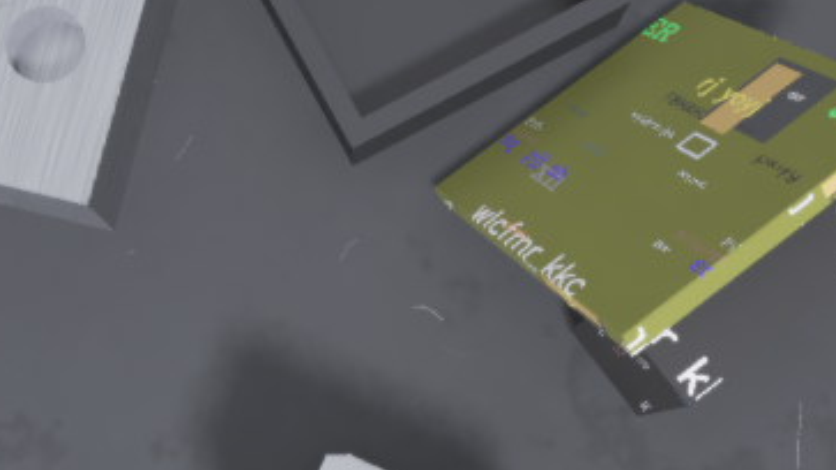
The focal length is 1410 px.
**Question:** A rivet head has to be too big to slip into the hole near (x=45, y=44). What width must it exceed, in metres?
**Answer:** 0.02 metres

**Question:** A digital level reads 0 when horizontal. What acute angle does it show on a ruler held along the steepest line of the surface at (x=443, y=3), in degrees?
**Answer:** 0°

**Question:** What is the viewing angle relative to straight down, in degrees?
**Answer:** 10°

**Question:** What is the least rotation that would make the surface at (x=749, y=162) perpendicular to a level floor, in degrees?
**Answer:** 39°

